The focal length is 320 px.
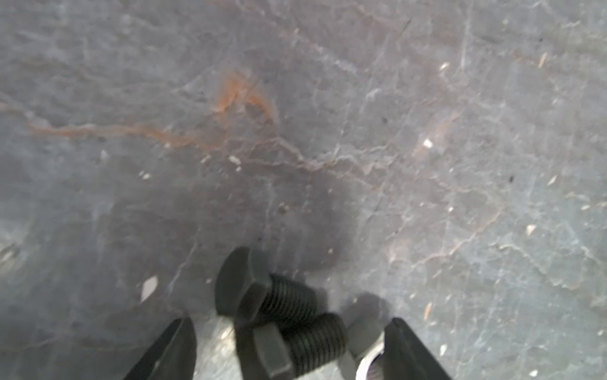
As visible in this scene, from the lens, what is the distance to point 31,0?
0.068 metres

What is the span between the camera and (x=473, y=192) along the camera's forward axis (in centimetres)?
13.9

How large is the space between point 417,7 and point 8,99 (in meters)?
0.126

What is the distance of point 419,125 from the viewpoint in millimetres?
121

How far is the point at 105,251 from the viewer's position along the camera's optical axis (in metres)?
0.086

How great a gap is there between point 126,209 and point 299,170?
5.3 cm

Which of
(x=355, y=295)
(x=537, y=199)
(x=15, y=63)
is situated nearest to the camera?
(x=15, y=63)

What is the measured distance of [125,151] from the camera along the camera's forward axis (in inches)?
3.26

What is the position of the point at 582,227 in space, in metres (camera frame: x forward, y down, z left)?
(0.177, 0.018, -0.146)

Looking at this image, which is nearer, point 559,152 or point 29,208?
point 29,208

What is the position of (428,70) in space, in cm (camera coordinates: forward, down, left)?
(11.8, -4.2, -4.7)

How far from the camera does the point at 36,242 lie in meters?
0.079

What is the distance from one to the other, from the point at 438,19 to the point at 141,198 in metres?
0.117

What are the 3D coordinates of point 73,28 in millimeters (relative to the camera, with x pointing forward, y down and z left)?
(72, -38, 58)

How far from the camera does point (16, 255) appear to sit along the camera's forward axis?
7.8cm

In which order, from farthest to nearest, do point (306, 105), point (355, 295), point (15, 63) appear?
1. point (355, 295)
2. point (306, 105)
3. point (15, 63)

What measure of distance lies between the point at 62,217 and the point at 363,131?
3.70 inches

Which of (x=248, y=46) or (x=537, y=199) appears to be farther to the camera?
(x=537, y=199)

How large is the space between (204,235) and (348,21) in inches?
3.12

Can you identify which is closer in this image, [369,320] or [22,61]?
[22,61]

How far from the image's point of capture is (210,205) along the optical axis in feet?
0.312

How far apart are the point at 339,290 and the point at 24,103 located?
108mm

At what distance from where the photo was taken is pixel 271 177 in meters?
0.101
